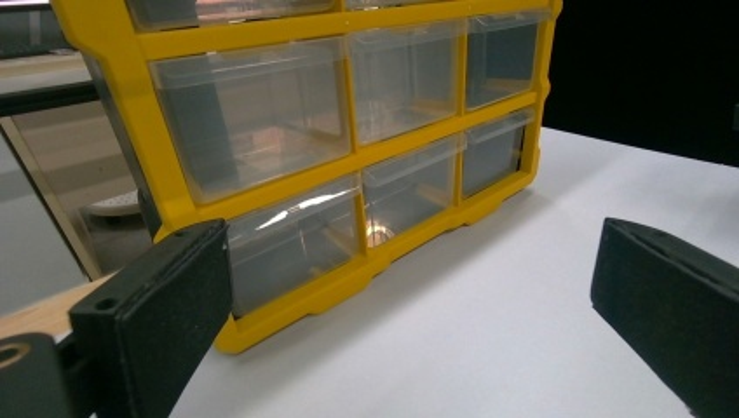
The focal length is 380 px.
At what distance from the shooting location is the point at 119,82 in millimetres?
171

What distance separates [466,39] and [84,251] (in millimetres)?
1366

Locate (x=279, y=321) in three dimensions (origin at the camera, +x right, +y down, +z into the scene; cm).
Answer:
(-6.7, 8.3, 27.9)

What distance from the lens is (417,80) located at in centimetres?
30.3

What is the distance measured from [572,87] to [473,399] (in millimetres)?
906

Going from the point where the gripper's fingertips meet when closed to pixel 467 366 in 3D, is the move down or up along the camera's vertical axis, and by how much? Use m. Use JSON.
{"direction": "down", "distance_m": 0.100}

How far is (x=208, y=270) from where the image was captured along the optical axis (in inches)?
3.22

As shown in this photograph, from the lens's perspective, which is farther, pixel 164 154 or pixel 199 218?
pixel 199 218

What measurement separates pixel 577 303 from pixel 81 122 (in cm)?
128.7

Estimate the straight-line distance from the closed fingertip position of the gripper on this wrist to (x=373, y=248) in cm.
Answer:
22.4

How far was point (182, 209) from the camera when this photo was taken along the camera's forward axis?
209mm

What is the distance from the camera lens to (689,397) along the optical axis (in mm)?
69

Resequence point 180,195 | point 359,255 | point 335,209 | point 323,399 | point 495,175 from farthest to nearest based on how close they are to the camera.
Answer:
1. point 495,175
2. point 359,255
3. point 335,209
4. point 323,399
5. point 180,195

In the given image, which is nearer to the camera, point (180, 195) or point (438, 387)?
point (180, 195)

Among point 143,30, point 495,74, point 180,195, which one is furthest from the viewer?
point 495,74

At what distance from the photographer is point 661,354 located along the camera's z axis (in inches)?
2.93

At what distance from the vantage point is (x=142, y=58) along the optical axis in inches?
6.85

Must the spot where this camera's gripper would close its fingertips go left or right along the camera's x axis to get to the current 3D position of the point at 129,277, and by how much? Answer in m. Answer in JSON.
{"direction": "left", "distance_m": 0.051}

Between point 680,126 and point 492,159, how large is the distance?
635 mm

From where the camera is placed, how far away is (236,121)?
0.218 metres

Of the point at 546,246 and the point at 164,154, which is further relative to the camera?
the point at 546,246

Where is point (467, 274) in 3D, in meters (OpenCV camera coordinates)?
(0.087, 0.058, 0.338)

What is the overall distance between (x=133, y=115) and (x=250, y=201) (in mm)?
80

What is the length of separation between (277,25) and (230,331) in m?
0.198

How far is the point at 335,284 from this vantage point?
303 mm

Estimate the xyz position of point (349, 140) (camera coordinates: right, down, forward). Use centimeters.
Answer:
(-1.5, -5.0, 27.6)

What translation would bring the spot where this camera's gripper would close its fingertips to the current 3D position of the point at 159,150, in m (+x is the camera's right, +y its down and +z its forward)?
(-0.118, -0.038, 0.080)
